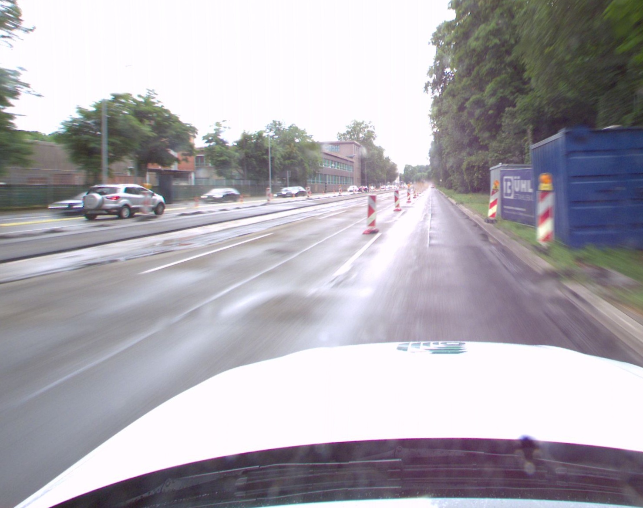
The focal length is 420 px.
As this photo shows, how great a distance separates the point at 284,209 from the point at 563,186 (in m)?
21.2

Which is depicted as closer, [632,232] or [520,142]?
[632,232]

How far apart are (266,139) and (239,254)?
5896 centimetres

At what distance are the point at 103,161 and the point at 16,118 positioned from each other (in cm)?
682

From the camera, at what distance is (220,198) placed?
144 ft

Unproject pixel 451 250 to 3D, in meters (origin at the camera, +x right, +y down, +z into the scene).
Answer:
(2.99, -0.04, 9.41)

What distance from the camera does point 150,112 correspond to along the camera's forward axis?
42.4 metres

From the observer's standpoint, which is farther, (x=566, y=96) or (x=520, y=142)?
(x=520, y=142)

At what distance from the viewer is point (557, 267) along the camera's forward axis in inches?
249

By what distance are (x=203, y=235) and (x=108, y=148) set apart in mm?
26575

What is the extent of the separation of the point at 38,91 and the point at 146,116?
612 inches

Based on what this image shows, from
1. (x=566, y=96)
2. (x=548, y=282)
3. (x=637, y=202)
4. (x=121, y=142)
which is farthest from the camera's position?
(x=121, y=142)

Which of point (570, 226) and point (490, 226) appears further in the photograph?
point (490, 226)

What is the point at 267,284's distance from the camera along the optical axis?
7189 millimetres

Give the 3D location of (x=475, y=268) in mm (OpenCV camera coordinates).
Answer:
(2747, 293, 7260)

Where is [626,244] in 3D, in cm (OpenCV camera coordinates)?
(576, -7, 704)

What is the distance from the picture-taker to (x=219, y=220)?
781 inches

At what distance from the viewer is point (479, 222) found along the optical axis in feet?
49.5

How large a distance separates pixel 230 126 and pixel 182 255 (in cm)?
5657

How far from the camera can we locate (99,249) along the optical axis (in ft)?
40.7

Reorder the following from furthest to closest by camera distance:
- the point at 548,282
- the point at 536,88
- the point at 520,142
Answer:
the point at 520,142, the point at 536,88, the point at 548,282

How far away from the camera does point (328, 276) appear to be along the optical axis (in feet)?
24.5

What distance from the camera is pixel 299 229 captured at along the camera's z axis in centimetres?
1523
